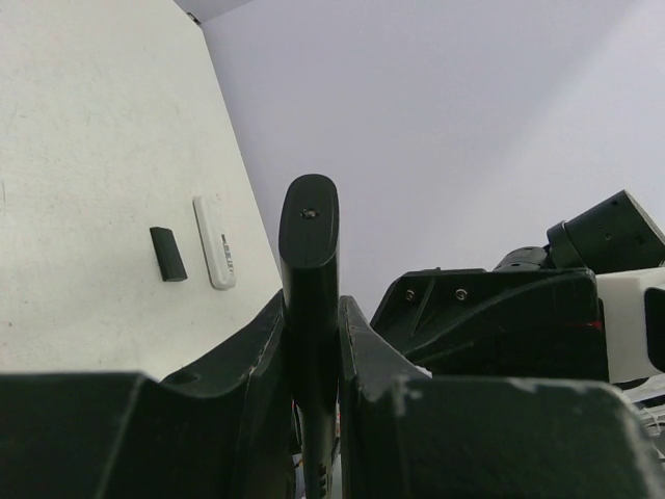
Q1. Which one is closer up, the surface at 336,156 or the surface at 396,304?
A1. surface at 396,304

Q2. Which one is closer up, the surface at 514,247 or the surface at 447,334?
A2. surface at 447,334

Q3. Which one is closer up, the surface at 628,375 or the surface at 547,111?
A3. surface at 628,375

